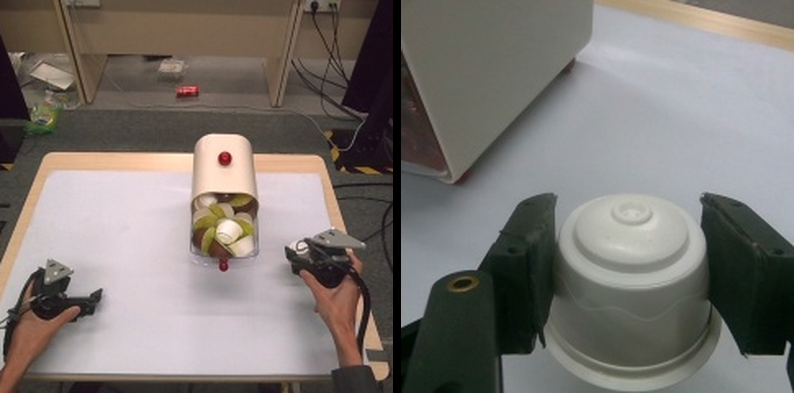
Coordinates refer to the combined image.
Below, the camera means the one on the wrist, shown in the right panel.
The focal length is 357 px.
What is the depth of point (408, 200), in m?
0.19
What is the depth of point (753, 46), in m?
0.30
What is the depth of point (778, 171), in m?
0.21
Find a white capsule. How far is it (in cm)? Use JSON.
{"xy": [631, 284], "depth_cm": 7.8}
